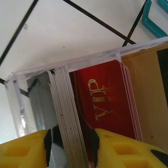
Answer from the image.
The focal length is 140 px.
tool-frame move to the tan card @ 145,105 (cm; positive means left and down and forward): (-4.9, -2.0, 0.8)
